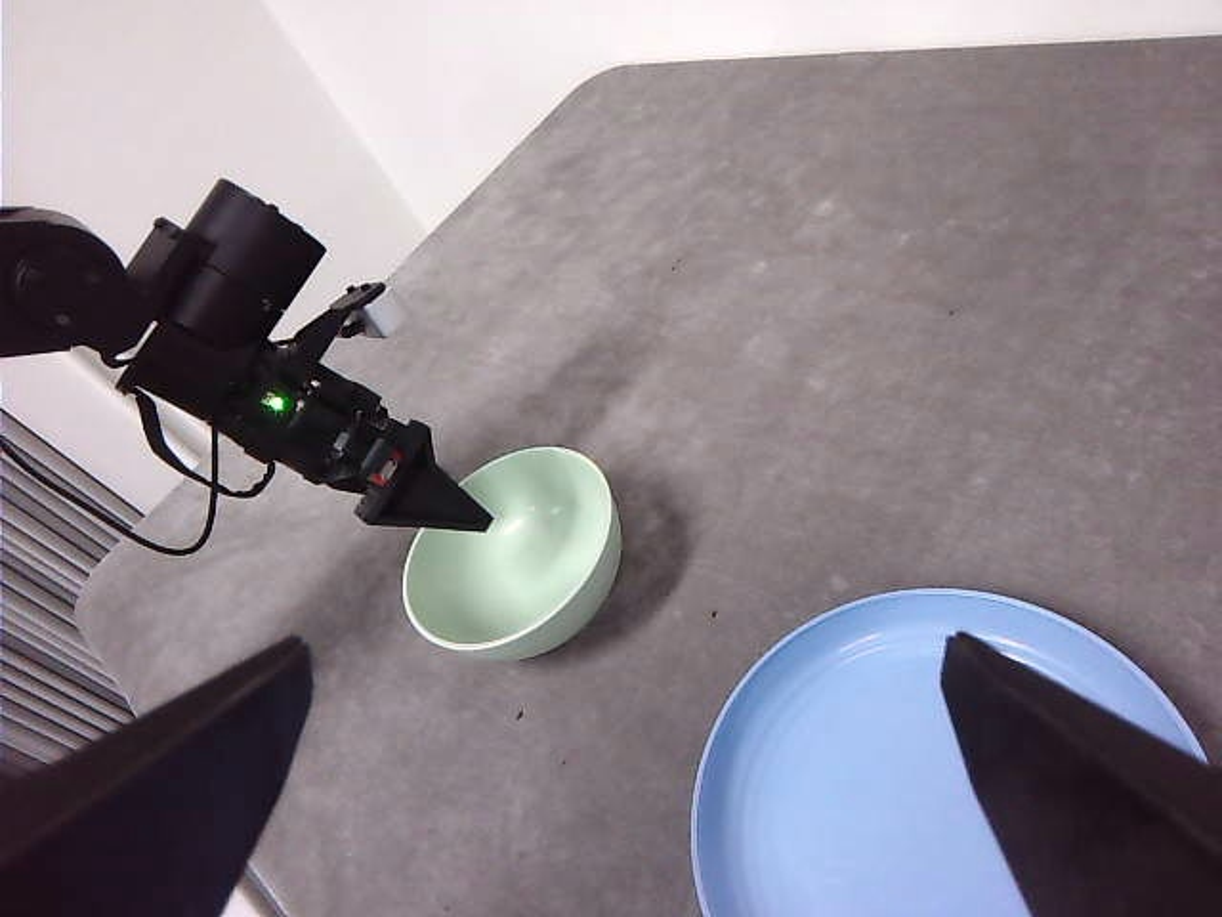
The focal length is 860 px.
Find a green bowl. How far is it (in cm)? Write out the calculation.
Location: (506, 591)
Endpoints: (444, 646), (597, 468)
Apparent span = √((597 - 444)² + (646 - 468)²) = 235 px
Real span ≈ 13.2 cm
Distance from the camera = focal length · real span / apparent span = 860 · 13.2 / 235 = 48.3 cm
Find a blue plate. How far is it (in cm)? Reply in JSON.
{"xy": [833, 807], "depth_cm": 37.4}
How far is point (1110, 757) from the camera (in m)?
0.086
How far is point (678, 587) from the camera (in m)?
0.485
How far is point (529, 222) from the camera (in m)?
0.829
